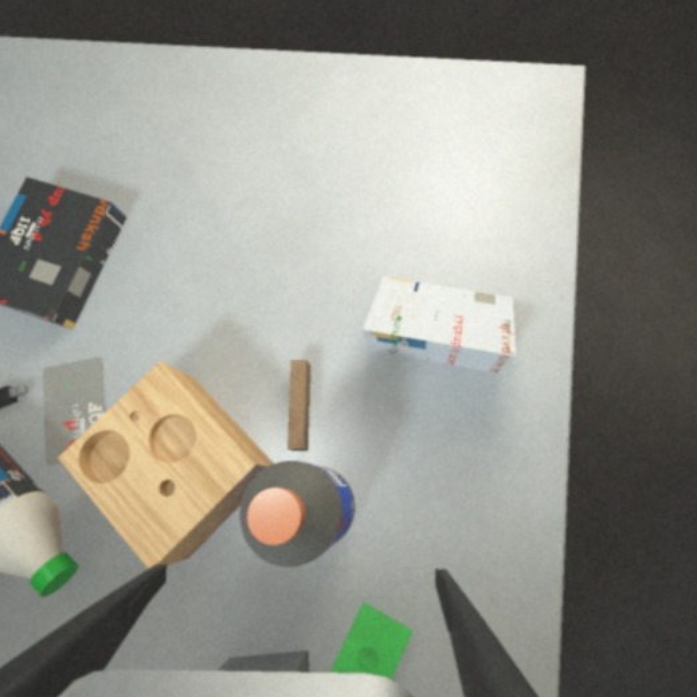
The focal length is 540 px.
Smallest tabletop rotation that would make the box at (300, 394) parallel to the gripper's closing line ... 89°
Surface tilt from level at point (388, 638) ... 0°
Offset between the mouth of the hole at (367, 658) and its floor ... 0.4 cm
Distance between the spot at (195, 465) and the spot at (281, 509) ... 10.9 cm
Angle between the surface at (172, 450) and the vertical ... 90°
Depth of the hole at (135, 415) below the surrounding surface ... 0.4 cm
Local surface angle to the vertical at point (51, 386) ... 90°
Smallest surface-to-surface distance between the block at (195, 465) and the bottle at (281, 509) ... 1.1 cm
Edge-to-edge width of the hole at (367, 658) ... 1.5 cm
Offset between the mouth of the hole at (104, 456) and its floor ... 1.5 cm
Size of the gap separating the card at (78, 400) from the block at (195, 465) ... 0.5 cm
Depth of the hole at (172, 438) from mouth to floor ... 0.9 cm
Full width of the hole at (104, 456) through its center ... 3.8 cm
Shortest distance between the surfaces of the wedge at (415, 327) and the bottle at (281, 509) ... 10.3 cm
